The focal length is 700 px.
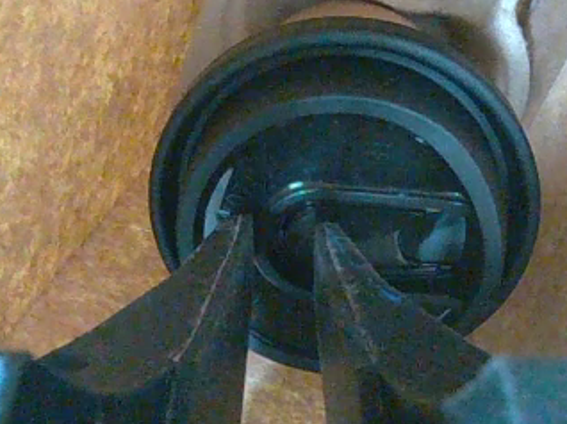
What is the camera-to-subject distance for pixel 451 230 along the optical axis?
15.6 centimetres

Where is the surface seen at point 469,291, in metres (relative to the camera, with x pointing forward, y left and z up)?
(0.159, -0.042, -0.018)

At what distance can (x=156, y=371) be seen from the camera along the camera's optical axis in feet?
0.233

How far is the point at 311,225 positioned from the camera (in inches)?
6.10

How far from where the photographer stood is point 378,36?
142 mm

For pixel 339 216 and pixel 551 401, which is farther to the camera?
pixel 339 216

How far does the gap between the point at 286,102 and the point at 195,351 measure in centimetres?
7.1

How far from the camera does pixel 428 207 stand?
0.495 ft

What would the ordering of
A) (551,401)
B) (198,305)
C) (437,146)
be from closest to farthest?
(551,401) → (198,305) → (437,146)

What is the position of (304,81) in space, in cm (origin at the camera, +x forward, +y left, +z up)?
(14.3, -0.4, 2.7)

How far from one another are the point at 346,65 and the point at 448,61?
21 millimetres

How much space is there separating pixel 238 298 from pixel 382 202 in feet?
0.180

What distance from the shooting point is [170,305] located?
0.096 metres

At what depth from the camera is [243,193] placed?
0.506 feet

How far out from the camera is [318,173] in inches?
5.98

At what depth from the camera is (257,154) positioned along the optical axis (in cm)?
15.1

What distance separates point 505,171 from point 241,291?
0.233 feet

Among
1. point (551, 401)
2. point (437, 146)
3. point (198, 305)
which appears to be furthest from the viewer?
point (437, 146)

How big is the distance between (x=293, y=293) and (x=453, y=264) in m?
0.037

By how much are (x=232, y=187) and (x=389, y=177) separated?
0.034 m

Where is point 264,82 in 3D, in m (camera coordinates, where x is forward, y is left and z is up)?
(0.148, 0.004, 0.028)

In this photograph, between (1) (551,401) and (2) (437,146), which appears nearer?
(1) (551,401)
